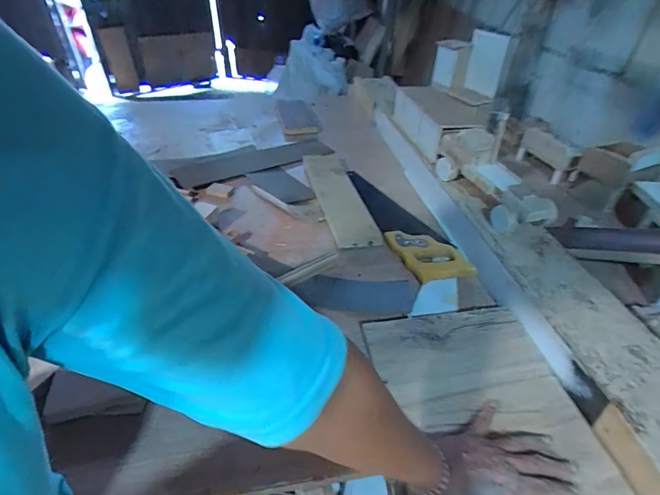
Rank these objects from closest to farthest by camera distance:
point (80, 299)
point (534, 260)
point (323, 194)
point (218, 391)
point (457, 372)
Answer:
point (80, 299) → point (218, 391) → point (457, 372) → point (534, 260) → point (323, 194)

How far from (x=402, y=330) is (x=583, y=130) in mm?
976

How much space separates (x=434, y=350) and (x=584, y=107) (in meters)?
1.00

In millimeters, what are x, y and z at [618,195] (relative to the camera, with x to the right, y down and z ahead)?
(597, -107, 799)

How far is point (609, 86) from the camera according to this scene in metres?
1.03

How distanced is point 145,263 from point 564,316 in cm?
52.5

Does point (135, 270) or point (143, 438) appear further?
point (143, 438)

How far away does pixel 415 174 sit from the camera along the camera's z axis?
910 millimetres

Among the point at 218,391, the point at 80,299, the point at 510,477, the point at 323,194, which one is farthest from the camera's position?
the point at 323,194

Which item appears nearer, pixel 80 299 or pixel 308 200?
pixel 80 299

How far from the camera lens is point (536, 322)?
0.53 meters

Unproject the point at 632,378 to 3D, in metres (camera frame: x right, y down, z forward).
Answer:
(0.340, 0.147, 0.434)

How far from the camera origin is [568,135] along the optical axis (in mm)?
1153

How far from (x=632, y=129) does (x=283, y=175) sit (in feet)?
3.00

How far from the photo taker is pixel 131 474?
40.3 cm

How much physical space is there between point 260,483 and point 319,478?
0.206 ft

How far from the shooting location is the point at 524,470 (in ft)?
1.26

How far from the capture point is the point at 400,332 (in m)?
0.54

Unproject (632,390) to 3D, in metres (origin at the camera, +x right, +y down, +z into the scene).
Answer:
(0.334, 0.157, 0.427)

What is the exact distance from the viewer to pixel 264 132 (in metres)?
1.16

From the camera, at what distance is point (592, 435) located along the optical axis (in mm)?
442

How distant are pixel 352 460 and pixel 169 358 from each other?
0.16m

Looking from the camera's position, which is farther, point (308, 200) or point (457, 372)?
point (308, 200)
